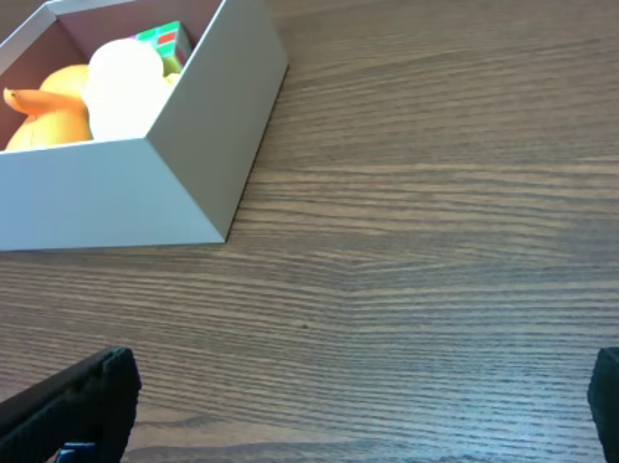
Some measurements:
[request] fingertips to the colourful cube, full move in tool frame pls
Give it in cm.
[reply] Left 15.4cm, up 3.4cm and forward 32.5cm
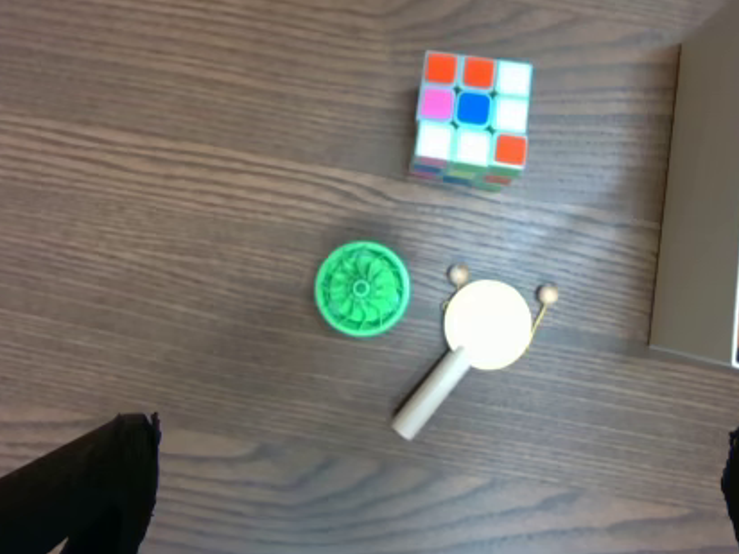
[request] fingertips to the colourful cube @ 472,112, full move in tool frame pls
Give it in cm.
[reply] Right 1.4cm, up 0.0cm and forward 22.0cm
